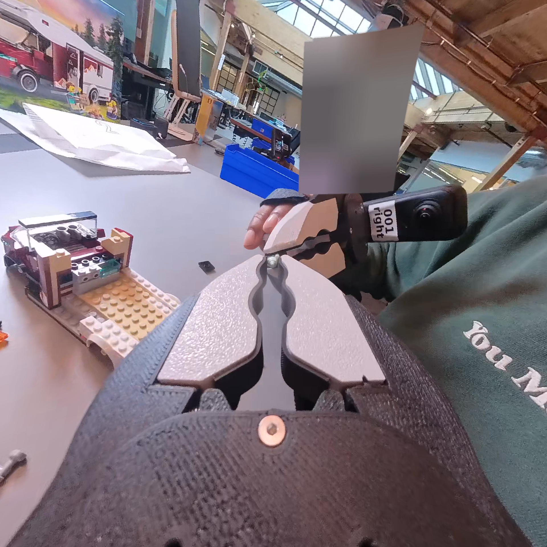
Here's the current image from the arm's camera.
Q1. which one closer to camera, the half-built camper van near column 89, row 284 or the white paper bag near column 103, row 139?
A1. half-built camper van

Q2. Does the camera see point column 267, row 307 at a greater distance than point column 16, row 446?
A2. yep

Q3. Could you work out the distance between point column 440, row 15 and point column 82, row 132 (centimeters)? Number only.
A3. 568.9

